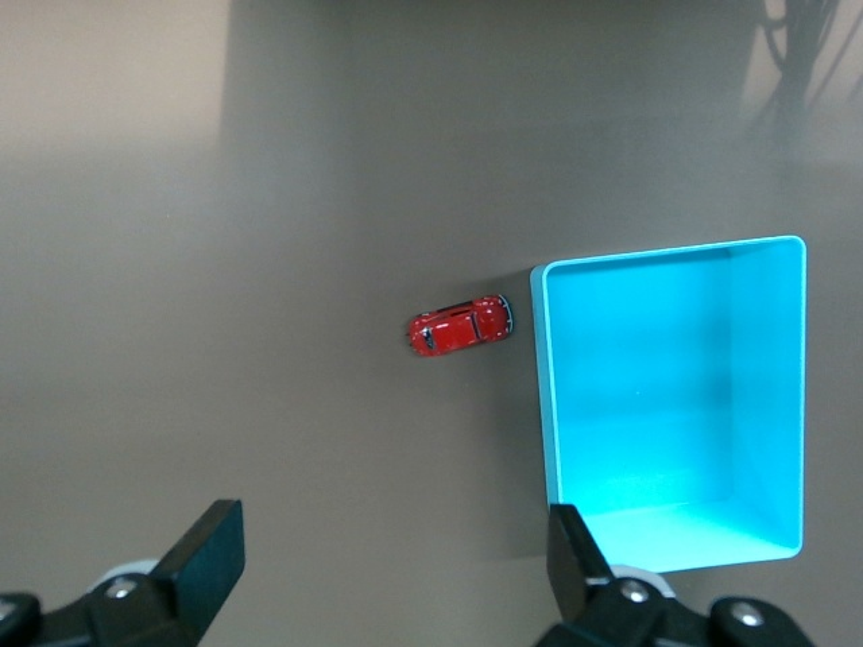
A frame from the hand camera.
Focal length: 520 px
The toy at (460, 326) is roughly 44 millimetres across.
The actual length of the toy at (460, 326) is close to 105 millimetres.
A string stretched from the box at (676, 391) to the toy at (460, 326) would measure 251 millimetres.
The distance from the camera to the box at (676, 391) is 565 millimetres.
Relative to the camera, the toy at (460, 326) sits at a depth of 523 millimetres.
